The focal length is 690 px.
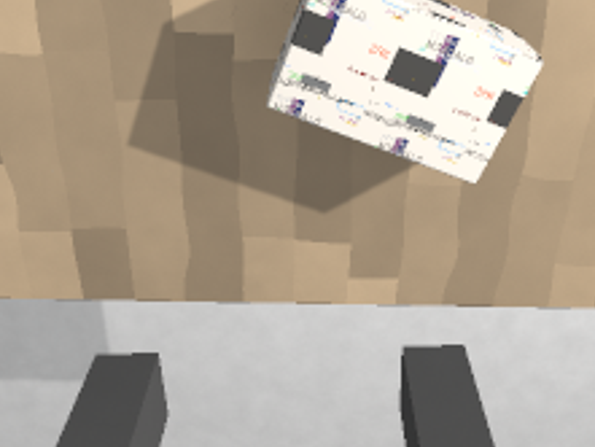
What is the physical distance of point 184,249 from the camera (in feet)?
1.450

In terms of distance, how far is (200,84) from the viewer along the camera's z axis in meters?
0.387

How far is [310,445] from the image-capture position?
174.7cm

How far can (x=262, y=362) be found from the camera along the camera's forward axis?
1.613m

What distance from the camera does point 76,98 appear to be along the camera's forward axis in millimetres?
393

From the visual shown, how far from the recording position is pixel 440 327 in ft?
5.092

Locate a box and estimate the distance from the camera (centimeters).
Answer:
(399, 68), 32.4 centimeters

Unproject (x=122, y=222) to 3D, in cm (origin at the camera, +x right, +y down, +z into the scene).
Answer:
(-10.7, -0.1, 43.3)

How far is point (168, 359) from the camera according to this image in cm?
161.4

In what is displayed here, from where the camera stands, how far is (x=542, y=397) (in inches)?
65.05
